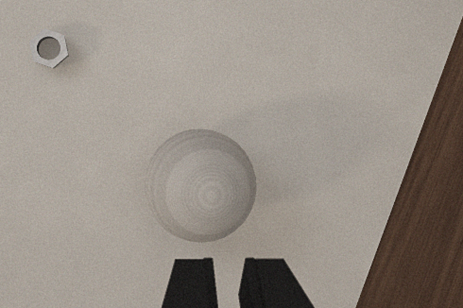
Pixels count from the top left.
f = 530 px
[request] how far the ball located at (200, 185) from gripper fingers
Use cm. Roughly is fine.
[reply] Around 4 cm
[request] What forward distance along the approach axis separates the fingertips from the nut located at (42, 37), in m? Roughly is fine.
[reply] Around 0.09 m
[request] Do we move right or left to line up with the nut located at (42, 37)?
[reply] Left
